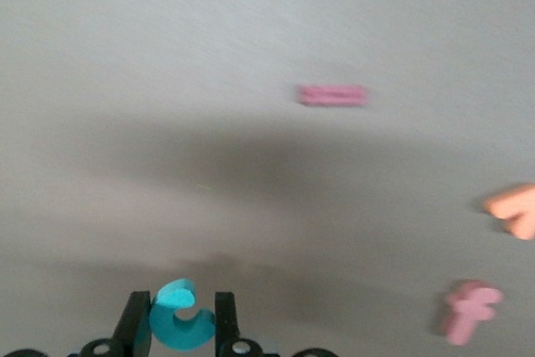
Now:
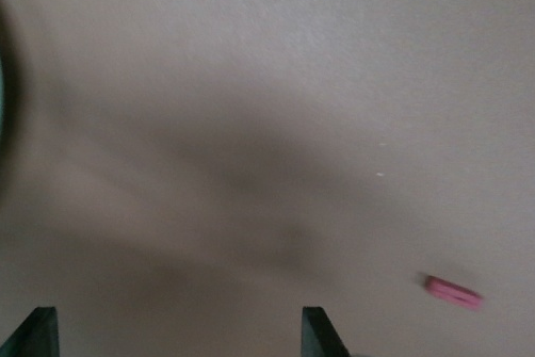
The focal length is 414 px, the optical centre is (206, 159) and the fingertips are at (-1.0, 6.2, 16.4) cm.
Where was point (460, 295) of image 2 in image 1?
[340, 92]
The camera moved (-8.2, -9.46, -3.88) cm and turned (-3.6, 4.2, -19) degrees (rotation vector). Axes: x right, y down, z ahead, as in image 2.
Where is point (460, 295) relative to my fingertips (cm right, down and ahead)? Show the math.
Same point in image 1: (340, 92)
Lens distortion: small
With the camera's turn undone = (340, 92) rotated by (3.6, -4.2, 19) degrees = (327, 109)
Parallax in y = 109 - 295 = -186 px
Pixels from centre = 109 - 159 = -50 px
Depth = (focal length × move down - pixels from centre × move ahead) / parallax = (414 × (-9.46) - (-50) × (-3.88)) / (-186) = (-3916.44 - 194) / (-186) = -4110.44 / (-186) = 22.1 cm
Right of the camera = (x - centre x) × depth / focal length = (460 - 206) × 22.1 / 414 = 13.6 cm
Down from the camera = (y - centre y) × depth / focal length = (295 - 159) × 22.1 / 414 = 7.3 cm
From the fingertips = (right, down, depth) - fingertips = (13.6, 7.3, 22.1) - (-1.0, 6.2, 16.4) = (14.6, 1.1, 5.7) cm
Between the fingers? no
